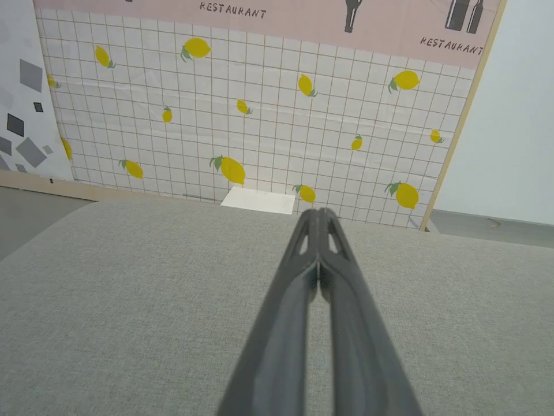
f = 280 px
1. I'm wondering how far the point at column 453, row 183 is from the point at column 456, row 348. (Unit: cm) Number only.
101.1
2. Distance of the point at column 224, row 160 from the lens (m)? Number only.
0.971
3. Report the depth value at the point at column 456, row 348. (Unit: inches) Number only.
9.8
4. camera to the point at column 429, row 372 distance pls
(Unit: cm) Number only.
22.9
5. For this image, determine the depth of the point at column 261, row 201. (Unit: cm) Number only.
93.8
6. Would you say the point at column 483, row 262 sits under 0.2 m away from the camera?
no
